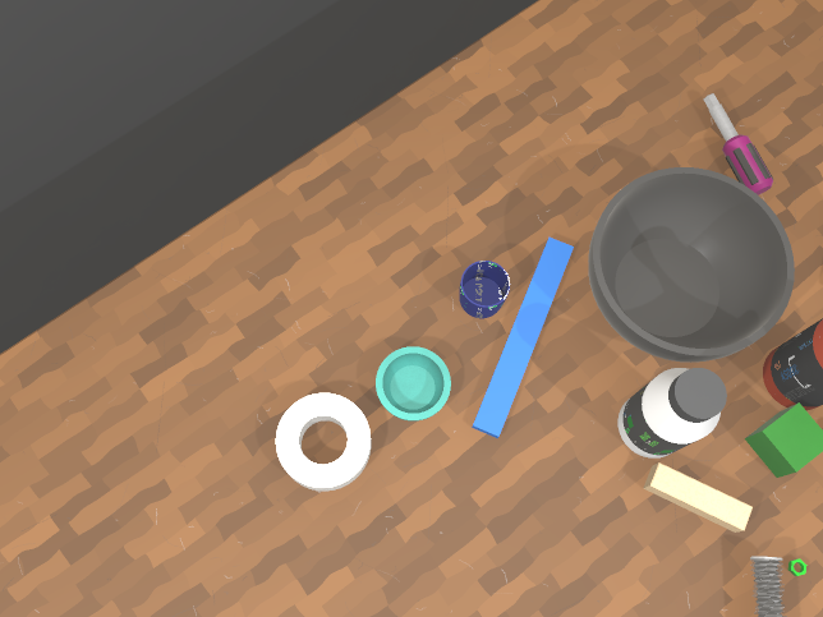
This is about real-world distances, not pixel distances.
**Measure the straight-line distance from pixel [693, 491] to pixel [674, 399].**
10 cm

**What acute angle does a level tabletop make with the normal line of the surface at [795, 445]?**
90°

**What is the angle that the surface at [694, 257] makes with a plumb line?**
88°

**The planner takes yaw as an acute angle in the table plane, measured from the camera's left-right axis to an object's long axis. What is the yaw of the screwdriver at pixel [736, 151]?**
68°

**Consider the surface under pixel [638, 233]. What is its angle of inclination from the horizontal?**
47°

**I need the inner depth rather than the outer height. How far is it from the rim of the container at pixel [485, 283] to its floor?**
3 cm

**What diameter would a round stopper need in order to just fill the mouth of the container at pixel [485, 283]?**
3 cm

